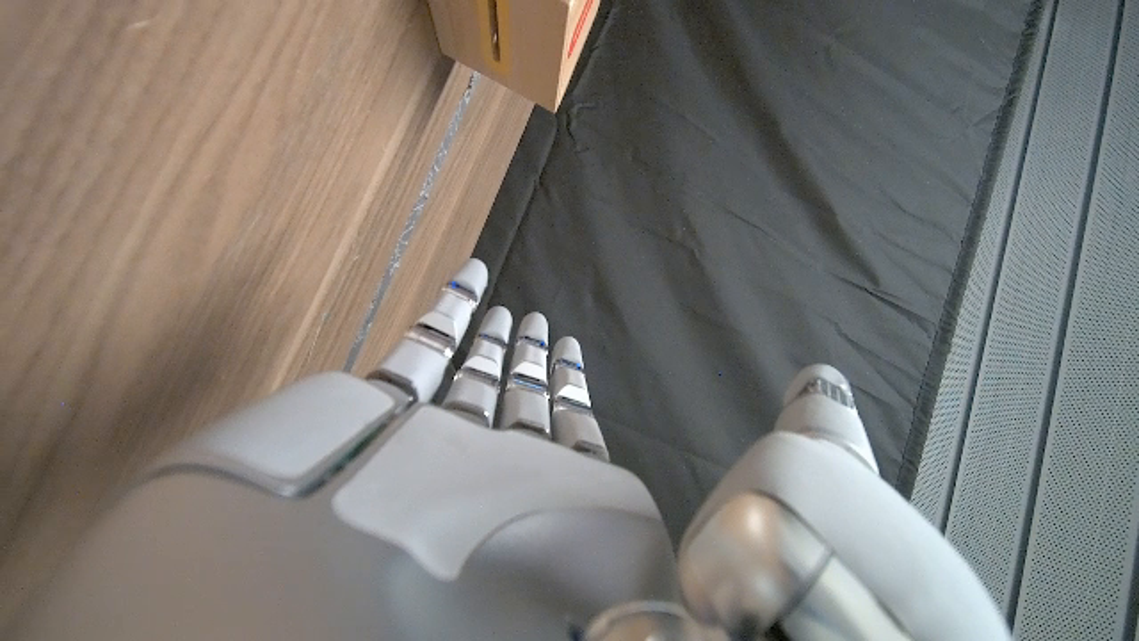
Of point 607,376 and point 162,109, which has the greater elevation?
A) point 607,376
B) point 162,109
A
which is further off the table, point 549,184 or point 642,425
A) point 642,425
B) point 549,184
A
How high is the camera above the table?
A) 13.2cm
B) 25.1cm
A
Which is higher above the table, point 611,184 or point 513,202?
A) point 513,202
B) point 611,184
B
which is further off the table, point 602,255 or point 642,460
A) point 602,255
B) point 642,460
B
